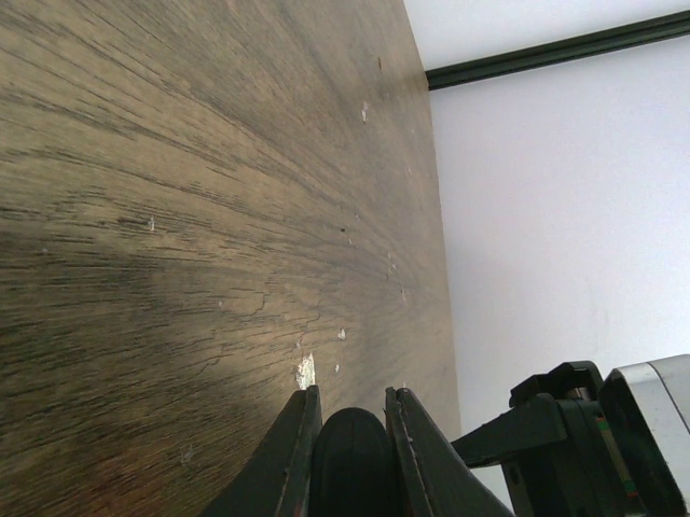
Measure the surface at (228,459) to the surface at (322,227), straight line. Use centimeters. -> roughly 10.7cm
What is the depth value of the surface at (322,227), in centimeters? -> roughly 18.8cm
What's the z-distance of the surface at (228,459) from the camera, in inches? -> roughly 4.2in
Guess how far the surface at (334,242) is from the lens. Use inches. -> roughly 7.9in
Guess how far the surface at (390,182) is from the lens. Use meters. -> roughly 0.347m
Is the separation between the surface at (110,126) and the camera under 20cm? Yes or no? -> yes
